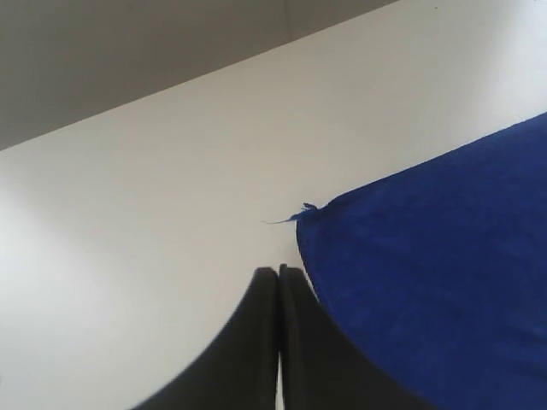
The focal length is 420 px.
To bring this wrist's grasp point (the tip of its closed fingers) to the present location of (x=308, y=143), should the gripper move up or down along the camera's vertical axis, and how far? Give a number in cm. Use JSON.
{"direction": "up", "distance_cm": 8.1}

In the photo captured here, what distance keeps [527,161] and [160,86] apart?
45.9cm

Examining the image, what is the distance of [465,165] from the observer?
1.360 feet

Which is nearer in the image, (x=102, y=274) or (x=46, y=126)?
(x=102, y=274)

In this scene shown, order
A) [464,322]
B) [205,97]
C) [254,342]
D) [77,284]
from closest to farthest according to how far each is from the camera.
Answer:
1. [254,342]
2. [464,322]
3. [77,284]
4. [205,97]

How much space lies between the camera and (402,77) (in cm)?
51.3

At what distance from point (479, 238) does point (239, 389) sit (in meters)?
0.359

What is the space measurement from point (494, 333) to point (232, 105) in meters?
0.373

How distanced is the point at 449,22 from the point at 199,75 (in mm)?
342

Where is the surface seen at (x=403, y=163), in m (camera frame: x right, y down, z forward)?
(0.138, -0.024, 0.440)

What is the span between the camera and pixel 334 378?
0.220ft

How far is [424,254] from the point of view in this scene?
37.1 centimetres

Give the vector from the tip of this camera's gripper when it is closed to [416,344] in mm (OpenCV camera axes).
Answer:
(111, 92, 212)

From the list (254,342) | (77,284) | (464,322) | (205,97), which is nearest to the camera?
(254,342)

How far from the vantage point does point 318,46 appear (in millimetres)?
576

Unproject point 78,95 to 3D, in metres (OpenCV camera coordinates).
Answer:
(-0.259, -0.122, 0.569)

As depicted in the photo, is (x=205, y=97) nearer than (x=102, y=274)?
No

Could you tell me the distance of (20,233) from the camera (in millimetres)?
470

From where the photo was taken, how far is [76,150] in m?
0.534

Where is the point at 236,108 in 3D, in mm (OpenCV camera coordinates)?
(-45, -98, 531)

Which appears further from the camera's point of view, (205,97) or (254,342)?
(205,97)

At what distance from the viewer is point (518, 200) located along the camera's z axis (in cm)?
38.3

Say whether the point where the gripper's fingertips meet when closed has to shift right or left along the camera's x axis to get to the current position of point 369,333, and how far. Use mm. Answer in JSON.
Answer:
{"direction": "right", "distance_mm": 77}

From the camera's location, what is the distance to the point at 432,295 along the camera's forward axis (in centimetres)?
35.1

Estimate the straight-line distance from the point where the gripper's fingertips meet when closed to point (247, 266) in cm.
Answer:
28.7

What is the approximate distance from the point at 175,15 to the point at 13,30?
0.617 ft

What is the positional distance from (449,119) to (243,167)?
0.765 feet
